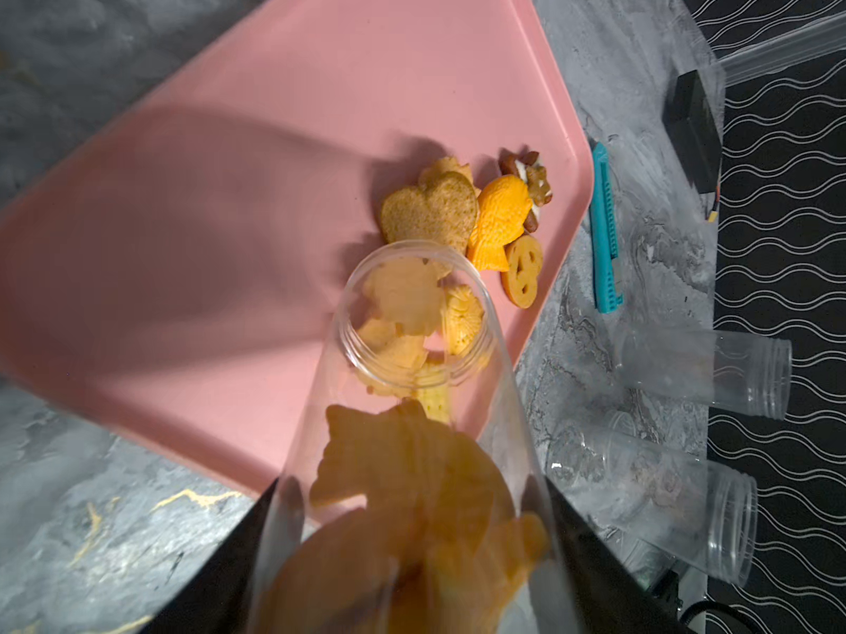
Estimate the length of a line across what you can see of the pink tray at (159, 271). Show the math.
Actual span ≈ 33.0 cm
Edge pixels: (8, 376), (566, 92)
Apparent span = √((566 − 8)² + (376 − 92)²) = 626 px
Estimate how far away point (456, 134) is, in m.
0.21
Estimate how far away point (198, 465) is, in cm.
12.5
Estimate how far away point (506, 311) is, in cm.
24.7
